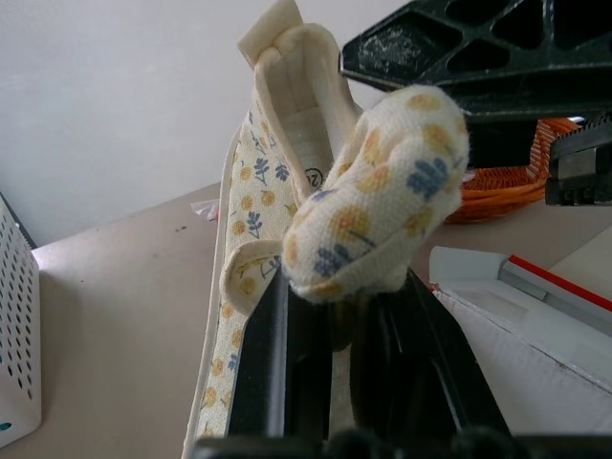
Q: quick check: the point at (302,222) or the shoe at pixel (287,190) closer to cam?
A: point at (302,222)
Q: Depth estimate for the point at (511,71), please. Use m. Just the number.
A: 0.063
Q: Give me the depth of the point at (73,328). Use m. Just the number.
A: 0.351
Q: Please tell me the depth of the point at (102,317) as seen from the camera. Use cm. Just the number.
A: 35.7
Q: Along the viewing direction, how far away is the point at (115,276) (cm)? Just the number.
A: 40.5
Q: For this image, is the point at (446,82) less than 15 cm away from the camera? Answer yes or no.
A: yes
